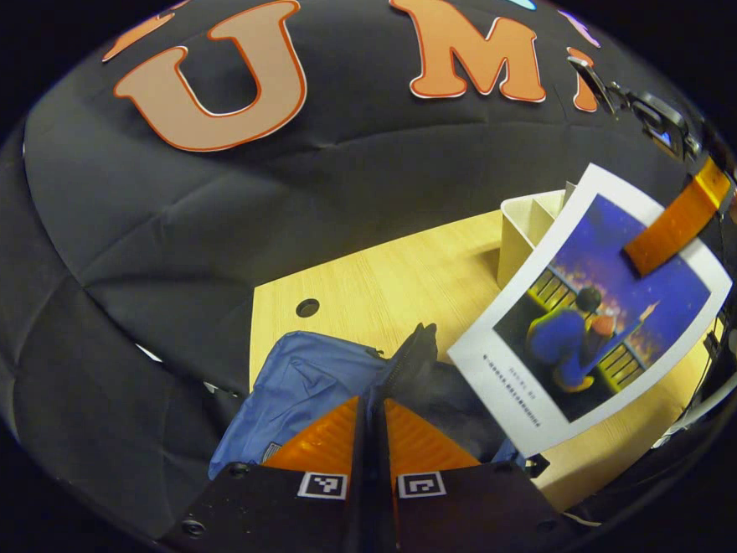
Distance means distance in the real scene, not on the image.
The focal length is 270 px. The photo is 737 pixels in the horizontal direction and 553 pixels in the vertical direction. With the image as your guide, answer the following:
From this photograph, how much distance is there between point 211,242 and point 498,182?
720 mm

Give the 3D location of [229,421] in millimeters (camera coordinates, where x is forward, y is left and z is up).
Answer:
(578, 393, -464)

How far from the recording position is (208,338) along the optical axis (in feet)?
2.08

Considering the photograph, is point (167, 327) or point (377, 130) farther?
point (167, 327)

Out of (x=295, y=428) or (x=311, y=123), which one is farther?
(x=311, y=123)

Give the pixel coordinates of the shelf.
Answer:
[522,226]

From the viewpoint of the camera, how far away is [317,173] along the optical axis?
1.564 feet

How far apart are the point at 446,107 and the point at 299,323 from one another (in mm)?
601

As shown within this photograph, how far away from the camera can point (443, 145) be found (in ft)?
1.60

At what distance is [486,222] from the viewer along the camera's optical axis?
685 mm

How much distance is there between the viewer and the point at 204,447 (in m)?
0.41

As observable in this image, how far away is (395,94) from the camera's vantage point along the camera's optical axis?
0.36 metres

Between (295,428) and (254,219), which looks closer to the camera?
(295,428)

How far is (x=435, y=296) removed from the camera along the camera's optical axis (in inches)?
21.43

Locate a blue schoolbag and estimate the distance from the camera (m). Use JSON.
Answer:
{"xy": [304, 385], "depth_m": 0.332}

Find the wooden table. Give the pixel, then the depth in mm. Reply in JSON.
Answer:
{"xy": [396, 293], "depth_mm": 571}

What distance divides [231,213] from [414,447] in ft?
1.79

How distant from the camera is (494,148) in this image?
1.701 feet

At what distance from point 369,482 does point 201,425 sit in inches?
26.15

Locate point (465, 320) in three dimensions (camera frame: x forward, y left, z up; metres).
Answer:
(0.484, -0.187, -0.094)
